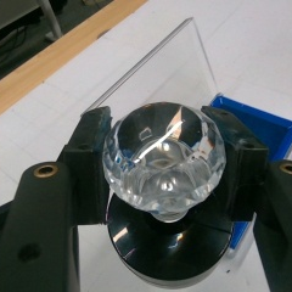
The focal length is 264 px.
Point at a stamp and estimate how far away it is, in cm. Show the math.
Location: (163, 160)
Endpoints: (127, 202), (201, 112)
Size in the image = √((201 − 127)² + (202 − 112)²) = 117 px
Physical size ≈ 4.2 cm
Depth = focal length × physical size ÷ size in the image = 264 × 4.2 ÷ 117 = 9.5 cm
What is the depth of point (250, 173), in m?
0.084
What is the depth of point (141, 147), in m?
0.092
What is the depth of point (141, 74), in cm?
20.4
